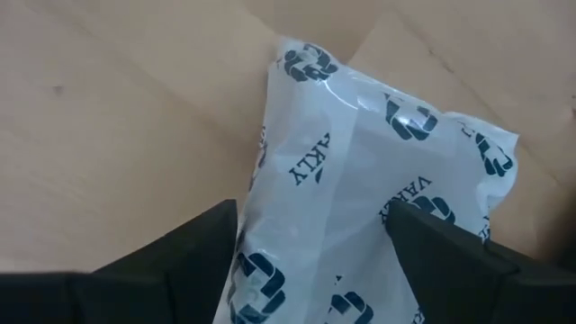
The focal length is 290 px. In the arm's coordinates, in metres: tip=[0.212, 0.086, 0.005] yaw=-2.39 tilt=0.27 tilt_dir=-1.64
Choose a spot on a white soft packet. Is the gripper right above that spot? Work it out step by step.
White soft packet: pixel (378, 180)
Spot straight below the gripper: (316, 212)
Gap right in the image ≈ 0.017 m
Gap up in the image ≈ 0.015 m
Image right, in the arm's axes = (cos(yaw), sin(yaw)) = (cos(-2.39), sin(-2.39)) = (-0.731, -0.683)
Image up, in the arm's axes = (-sin(yaw), cos(yaw)) = (0.683, -0.731)
Move = gap right * image right + gap up * image up = 0.017 * (-0.731, -0.683) + 0.015 * (0.683, -0.731) = (-0.002, -0.023) m
New position = tip + move = (0.212, 0.086) + (-0.002, -0.023) = (0.210, 0.063) m
Distance to move = sqrt((-0.002)^2 + (-0.023)^2) = 0.023 m
Lined up (within 0.02 m)? 0.023 >= 0.02, so no
